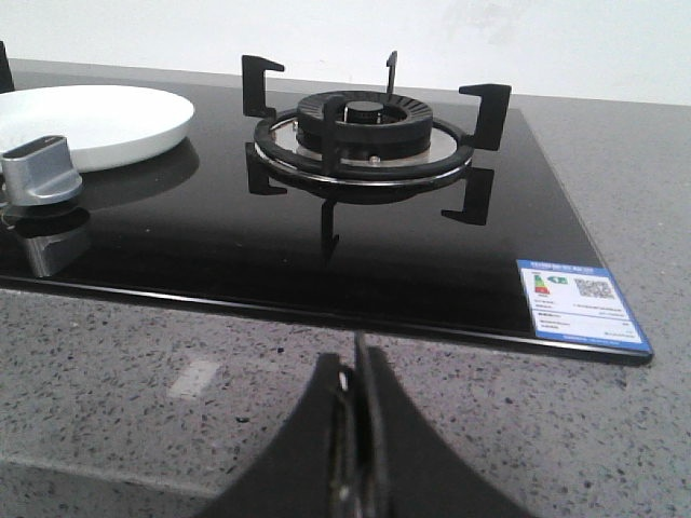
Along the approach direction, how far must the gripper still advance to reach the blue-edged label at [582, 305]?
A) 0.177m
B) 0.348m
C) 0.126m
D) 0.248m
C
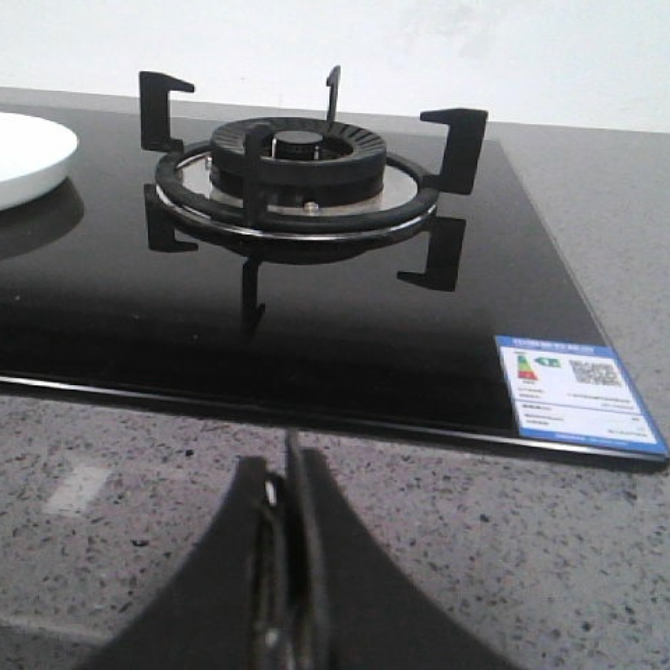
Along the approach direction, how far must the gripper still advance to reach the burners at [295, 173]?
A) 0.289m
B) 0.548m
A
